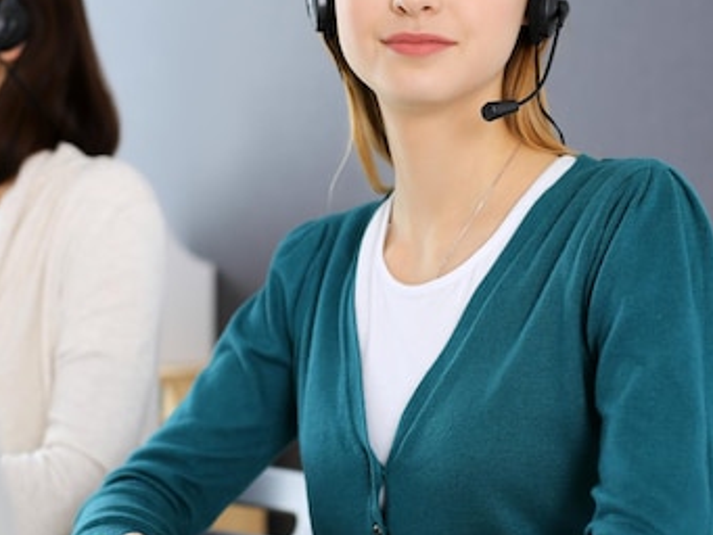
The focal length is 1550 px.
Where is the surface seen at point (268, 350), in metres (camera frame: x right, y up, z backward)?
(-0.08, -0.07, -1.39)

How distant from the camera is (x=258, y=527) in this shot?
3.10m

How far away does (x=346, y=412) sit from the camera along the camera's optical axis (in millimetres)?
1243

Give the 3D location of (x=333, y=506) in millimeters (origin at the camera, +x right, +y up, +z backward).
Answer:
(-19, -194, -1257)

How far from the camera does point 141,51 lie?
343 cm

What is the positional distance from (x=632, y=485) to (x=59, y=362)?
2.95ft

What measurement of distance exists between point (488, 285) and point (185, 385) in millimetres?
1797

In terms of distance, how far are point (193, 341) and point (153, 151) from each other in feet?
1.66

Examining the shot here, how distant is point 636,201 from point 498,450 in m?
0.21

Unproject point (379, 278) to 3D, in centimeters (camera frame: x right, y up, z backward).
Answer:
(2, -1, -132)

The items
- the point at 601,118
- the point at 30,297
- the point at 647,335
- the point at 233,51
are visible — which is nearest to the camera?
the point at 647,335

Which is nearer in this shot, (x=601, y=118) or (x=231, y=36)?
(x=601, y=118)

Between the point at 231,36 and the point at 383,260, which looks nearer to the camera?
the point at 383,260

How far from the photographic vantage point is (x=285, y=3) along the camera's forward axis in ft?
10.2

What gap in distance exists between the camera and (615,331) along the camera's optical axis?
3.59 feet

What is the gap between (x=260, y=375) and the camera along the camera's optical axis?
4.60 feet

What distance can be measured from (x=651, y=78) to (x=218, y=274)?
1108 millimetres

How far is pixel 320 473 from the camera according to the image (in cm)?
126

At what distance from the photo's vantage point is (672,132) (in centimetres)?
248

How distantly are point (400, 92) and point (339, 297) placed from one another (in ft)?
0.67

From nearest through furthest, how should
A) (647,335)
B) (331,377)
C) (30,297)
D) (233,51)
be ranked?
(647,335)
(331,377)
(30,297)
(233,51)

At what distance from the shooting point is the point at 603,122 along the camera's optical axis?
258cm
